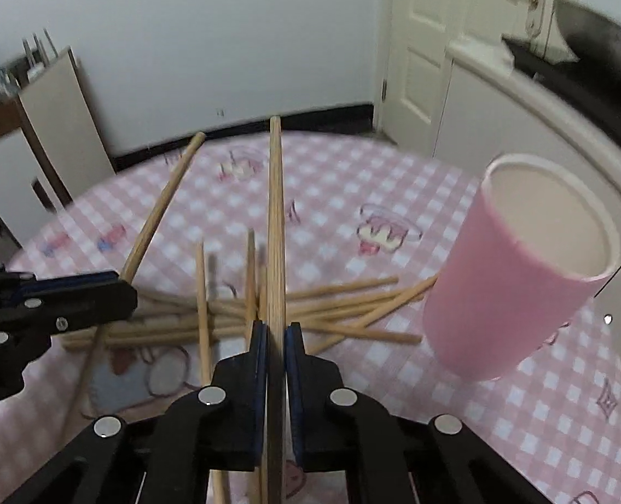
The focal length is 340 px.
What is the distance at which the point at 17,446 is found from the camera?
13.2 cm

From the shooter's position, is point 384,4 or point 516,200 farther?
point 384,4

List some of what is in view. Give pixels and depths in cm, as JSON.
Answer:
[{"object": "cup", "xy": [521, 269], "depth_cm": 11.3}]

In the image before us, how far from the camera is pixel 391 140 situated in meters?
1.617

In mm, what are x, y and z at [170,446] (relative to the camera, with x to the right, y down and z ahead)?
(-28, 41, 57)

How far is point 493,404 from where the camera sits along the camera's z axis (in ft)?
0.557

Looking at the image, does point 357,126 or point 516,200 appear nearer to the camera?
point 516,200

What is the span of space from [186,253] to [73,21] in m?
1.391

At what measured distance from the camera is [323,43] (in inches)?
52.75

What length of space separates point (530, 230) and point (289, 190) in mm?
198

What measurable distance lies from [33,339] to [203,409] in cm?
6.2

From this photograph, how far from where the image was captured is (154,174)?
12.26 inches

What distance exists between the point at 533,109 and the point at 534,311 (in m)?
0.341

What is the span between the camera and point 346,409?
0.076 metres

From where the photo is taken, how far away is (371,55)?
144.7cm

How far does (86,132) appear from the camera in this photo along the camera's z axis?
3.487 feet

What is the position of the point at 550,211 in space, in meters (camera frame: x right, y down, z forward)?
(0.133, -0.021, 0.150)
